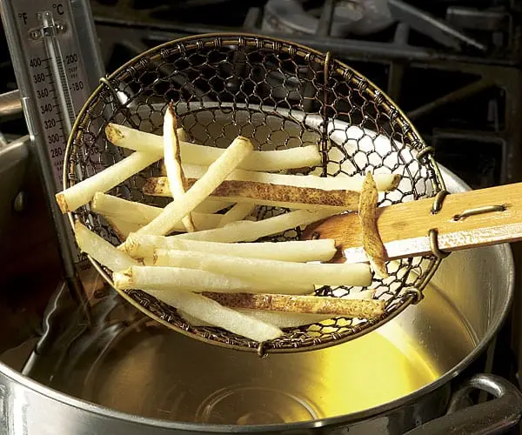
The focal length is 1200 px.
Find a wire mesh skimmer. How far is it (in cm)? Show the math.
Location: (270, 120)
Endpoints: (103, 81), (437, 258)
Apparent span = sqrt((437 - 103)^2 + (258 - 81)^2) = 378 px
True span: about 19.8 cm
Depth = focal length * true span / apparent span = 1200 * 19.8 / 378 = 62.9 cm
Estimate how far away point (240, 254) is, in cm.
51.1
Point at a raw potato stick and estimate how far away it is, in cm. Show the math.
Location: (267, 268)
Endpoints: (152, 257), (370, 278)
Apparent span = sqrt((370 - 152)^2 + (278 - 257)^2) = 219 px
True span: about 9.1 cm
Depth = focal length * true span / apparent span = 1200 * 9.1 / 219 = 49.9 cm
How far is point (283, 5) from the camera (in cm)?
80.1
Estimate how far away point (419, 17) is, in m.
0.790
